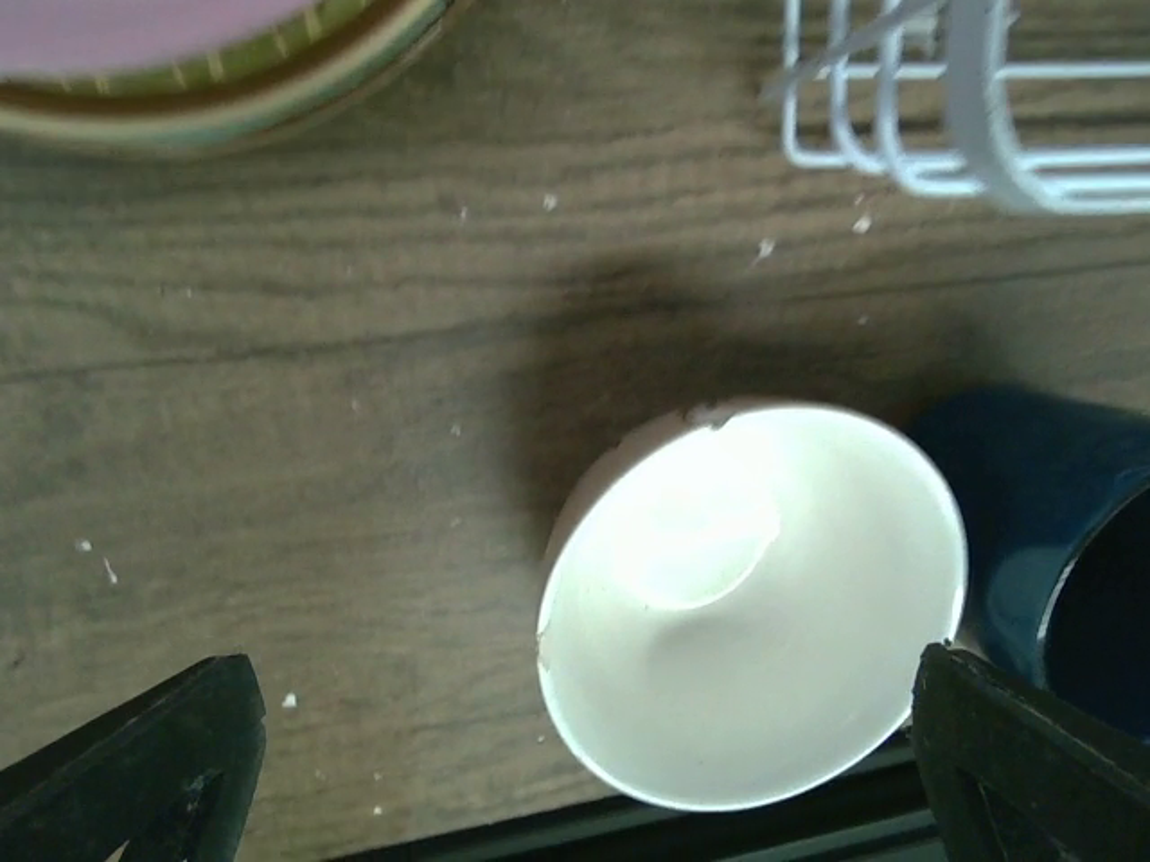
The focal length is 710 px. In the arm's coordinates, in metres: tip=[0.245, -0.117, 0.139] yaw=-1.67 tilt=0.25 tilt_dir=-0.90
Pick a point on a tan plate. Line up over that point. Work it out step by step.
Tan plate: pixel (254, 108)
Where the gripper would land: (509, 441)
Offset right in the image ≈ -0.054 m
Offset up in the image ≈ 0.089 m
Image right, in the arm's axes = (cos(yaw), sin(yaw)) = (cos(-1.67), sin(-1.67)) = (-0.099, -0.995)
Image up, in the arm's axes = (-sin(yaw), cos(yaw)) = (0.995, -0.099)
Move = offset right · image right + offset up · image up = -0.054 · (-0.099, -0.995) + 0.089 · (0.995, -0.099) = (0.094, 0.045) m
New position = tip + move = (0.245, -0.117) + (0.094, 0.045) = (0.339, -0.072) m
Distance to move = √(0.094² + 0.045²) = 0.104 m
Lined up before moving (within 0.02 m)? 0.104 ≥ 0.02, so no
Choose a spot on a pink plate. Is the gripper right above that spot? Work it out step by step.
Pink plate: pixel (49, 36)
Where the gripper would land: (509, 441)
Offset right in the image ≈ -0.086 m
Offset up in the image ≈ 0.098 m
Image right, in the arm's axes = (cos(yaw), sin(yaw)) = (cos(-1.67), sin(-1.67)) = (-0.099, -0.995)
Image up, in the arm's axes = (-sin(yaw), cos(yaw)) = (0.995, -0.099)
Move = offset right · image right + offset up · image up = -0.086 · (-0.099, -0.995) + 0.098 · (0.995, -0.099) = (0.106, 0.076) m
New position = tip + move = (0.245, -0.117) + (0.106, 0.076) = (0.351, -0.041) m
Distance to move = √(0.106² + 0.076²) = 0.130 m
Lined up (within 0.02 m)? 0.130 ≥ 0.02, so no
